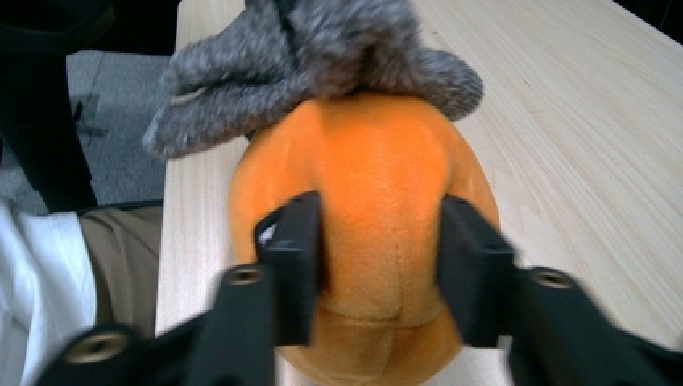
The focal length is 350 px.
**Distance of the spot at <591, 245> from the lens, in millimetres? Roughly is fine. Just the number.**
240

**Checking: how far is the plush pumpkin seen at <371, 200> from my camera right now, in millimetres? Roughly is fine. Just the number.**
90

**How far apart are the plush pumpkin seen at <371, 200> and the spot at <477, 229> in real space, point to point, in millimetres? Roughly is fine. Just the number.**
27

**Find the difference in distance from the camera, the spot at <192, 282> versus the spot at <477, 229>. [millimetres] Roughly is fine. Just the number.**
124

